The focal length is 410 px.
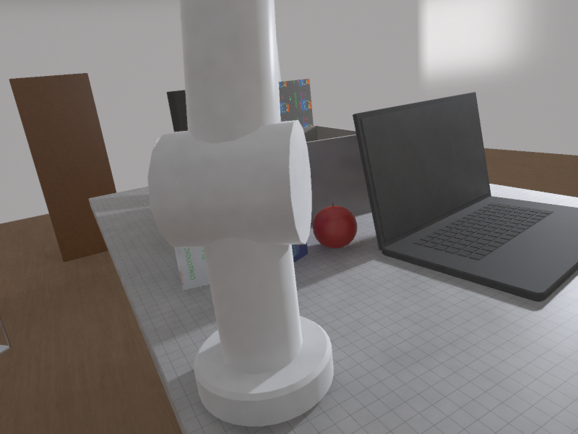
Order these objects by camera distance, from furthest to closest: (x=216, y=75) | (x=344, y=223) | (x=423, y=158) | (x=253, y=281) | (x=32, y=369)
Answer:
(x=32, y=369), (x=423, y=158), (x=344, y=223), (x=253, y=281), (x=216, y=75)

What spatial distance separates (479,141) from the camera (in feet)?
2.75

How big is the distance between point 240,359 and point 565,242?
20.67 inches

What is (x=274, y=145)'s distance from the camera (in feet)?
0.99

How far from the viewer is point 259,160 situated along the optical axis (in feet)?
0.98

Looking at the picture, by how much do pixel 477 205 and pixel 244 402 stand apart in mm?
651

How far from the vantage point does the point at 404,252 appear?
2.086 ft

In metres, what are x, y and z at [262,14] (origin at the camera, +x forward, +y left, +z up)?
(0.324, 0.021, 0.161)

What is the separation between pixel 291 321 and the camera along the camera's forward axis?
0.37 m

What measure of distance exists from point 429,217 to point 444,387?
409 mm

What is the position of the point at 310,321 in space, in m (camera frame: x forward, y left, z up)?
(0.438, -0.023, -0.112)

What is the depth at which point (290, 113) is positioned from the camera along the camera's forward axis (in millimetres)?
1130

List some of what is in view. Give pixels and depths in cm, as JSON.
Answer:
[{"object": "laptop", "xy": [456, 202], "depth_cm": 78.6}]

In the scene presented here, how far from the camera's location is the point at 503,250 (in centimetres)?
60.5

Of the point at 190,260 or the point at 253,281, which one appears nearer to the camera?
the point at 253,281

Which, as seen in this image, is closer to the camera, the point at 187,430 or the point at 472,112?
the point at 187,430

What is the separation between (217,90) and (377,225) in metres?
0.41

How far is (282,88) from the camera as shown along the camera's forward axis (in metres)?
1.11
